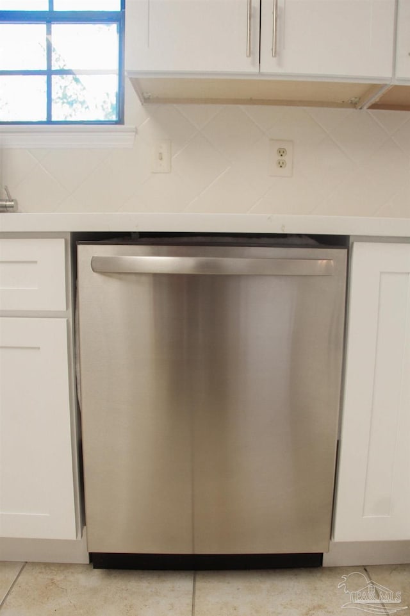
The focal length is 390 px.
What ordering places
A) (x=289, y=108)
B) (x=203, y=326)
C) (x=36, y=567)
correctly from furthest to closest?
1. (x=289, y=108)
2. (x=36, y=567)
3. (x=203, y=326)

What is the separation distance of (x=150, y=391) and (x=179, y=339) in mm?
139

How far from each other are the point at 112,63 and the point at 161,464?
4.64 feet

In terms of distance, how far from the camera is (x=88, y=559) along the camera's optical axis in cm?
102

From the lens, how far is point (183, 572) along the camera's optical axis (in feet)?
3.32

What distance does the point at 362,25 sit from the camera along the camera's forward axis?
1.10 m

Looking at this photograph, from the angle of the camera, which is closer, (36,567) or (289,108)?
(36,567)

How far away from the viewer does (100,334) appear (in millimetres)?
883

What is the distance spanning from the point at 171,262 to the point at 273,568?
2.75 feet

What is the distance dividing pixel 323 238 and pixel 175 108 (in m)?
0.77

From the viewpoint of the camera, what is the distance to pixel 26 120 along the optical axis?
4.86 ft

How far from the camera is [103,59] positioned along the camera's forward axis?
1.46 metres

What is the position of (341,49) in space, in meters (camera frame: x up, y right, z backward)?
(0.74, 0.39, -1.11)

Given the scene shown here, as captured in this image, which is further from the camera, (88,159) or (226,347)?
(88,159)

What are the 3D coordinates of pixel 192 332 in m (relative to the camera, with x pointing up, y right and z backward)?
(-0.06, -0.03, -0.87)

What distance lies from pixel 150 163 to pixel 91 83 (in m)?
0.40

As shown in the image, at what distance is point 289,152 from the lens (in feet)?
4.62

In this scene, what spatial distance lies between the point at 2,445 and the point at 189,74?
112 centimetres

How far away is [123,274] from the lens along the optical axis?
87 centimetres

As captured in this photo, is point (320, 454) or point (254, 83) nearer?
point (320, 454)

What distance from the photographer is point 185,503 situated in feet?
3.05

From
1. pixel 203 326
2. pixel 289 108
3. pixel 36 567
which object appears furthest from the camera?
pixel 289 108

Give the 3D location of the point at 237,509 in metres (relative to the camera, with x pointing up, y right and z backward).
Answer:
(-0.48, 0.08, -0.93)
